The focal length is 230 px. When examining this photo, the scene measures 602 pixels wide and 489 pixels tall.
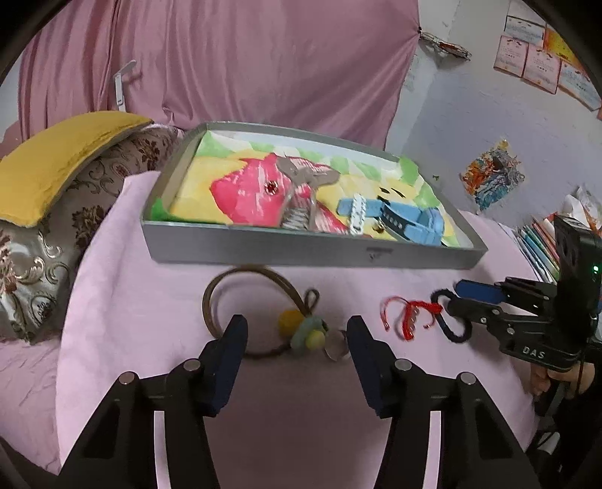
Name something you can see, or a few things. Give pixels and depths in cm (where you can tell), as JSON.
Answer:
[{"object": "pink cloth", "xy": [113, 301], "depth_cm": 11.3}, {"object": "grey tray", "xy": [301, 256], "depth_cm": 16.0}, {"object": "pom-pom hair tie", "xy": [260, 312]}]

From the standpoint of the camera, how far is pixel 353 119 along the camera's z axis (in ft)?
3.639

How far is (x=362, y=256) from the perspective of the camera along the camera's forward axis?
171 mm

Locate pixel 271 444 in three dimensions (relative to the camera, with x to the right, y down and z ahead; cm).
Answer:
(-1.3, 9.1, 8.9)

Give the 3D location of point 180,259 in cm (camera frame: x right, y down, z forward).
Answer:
(-8.0, -0.2, 14.4)

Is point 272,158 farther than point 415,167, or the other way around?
point 415,167

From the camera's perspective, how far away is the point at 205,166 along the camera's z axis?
236mm

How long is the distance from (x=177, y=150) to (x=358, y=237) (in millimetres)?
194

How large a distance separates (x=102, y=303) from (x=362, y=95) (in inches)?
54.85

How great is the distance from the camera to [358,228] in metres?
0.196

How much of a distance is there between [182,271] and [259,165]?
0.173 m

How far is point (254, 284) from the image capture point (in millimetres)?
152

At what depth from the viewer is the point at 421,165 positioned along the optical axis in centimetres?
121.7

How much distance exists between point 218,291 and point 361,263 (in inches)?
4.33

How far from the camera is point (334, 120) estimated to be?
1.113 metres

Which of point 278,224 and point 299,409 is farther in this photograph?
point 278,224

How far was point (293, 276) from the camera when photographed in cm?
16.4

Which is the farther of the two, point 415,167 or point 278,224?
point 415,167
